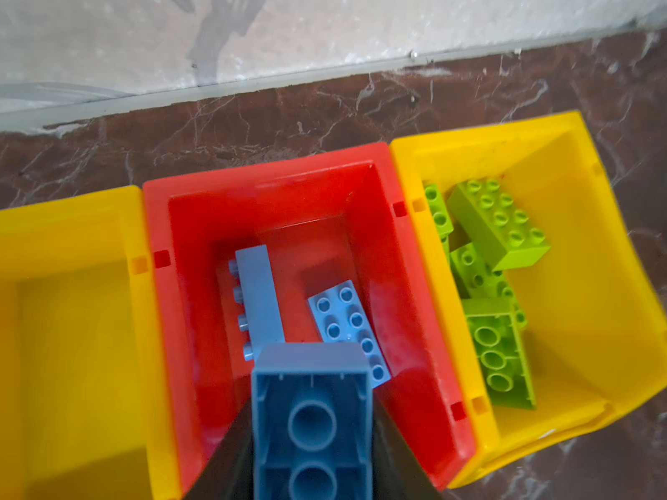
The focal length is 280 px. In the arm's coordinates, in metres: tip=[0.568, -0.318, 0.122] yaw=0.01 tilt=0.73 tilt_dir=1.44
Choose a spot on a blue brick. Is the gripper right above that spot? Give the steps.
Blue brick: pixel (312, 437)
Going straight down, the gripper lands at: (312, 406)
Error right in the picture ≈ -0.003 m
Error up in the picture ≈ -0.002 m
Picture right, in the arm's axes = (cos(yaw), sin(yaw)) = (cos(0.01), sin(0.01)) = (1.000, 0.010)
Picture up, in the arm's axes = (-sin(yaw), cos(yaw)) = (-0.010, 1.000)
Move = error right * picture right + error up * picture up = -0.003 * (1.000, 0.010) + (-0.002) * (-0.010, 1.000) = (-0.003, -0.002) m
Goal = tip + move = (0.568, -0.318) + (-0.003, -0.002) = (0.565, -0.320) m
Distance to move = sqrt((-0.003)^2 + (-0.002)^2) = 0.004 m
Lined up (within 0.02 m)? 0.004 < 0.02, so yes
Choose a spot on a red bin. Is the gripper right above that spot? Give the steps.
Red bin: pixel (260, 173)
Going straight down, the gripper lands at: (312, 406)
Error right in the picture ≈ -0.022 m
Error up in the picture ≈ 0.091 m
Picture right, in the arm's axes = (cos(yaw), sin(yaw)) = (cos(0.01), sin(0.01)) = (1.000, 0.010)
Picture up, in the arm's axes = (-sin(yaw), cos(yaw)) = (-0.010, 1.000)
Move = error right * picture right + error up * picture up = -0.022 * (1.000, 0.010) + 0.091 * (-0.010, 1.000) = (-0.023, 0.091) m
Goal = tip + move = (0.568, -0.318) + (-0.023, 0.091) = (0.545, -0.227) m
Distance to move = sqrt((-0.023)^2 + 0.091^2) = 0.094 m
Lined up (within 0.02 m)? 0.094 >= 0.02, so no
